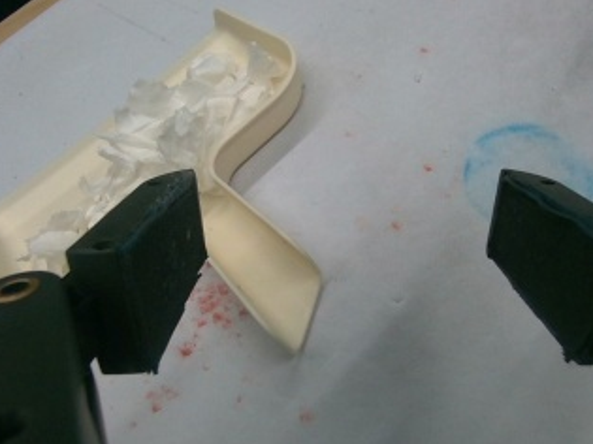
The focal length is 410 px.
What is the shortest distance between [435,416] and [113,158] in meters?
0.17

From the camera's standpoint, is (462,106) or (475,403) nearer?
(475,403)

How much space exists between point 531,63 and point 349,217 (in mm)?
109

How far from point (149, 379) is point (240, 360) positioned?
37 mm

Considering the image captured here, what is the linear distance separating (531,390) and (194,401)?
0.366 feet

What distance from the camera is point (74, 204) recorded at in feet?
0.72

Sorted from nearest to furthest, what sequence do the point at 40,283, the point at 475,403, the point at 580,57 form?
the point at 40,283
the point at 475,403
the point at 580,57

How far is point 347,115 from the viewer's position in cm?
19.3

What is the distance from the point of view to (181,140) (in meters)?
0.18

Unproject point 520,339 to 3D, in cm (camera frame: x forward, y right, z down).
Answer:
(12.3, 7.1, 3.7)

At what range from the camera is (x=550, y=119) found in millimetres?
158

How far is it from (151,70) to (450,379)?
24.2cm

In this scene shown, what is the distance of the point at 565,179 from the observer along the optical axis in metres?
0.14

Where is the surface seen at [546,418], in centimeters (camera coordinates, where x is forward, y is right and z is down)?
(11.2, 7.2, 5.7)

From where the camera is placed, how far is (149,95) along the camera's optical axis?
0.656ft

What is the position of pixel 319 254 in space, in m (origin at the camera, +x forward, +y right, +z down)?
(0.161, 0.009, 0.013)

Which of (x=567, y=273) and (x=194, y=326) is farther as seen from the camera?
(x=194, y=326)

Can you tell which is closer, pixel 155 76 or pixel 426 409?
pixel 426 409

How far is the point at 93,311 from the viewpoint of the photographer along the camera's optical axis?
0.08m

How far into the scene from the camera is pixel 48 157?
0.25m

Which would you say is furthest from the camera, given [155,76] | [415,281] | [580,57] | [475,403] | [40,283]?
[155,76]

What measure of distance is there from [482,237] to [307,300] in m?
0.07

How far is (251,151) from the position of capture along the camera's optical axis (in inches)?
7.72
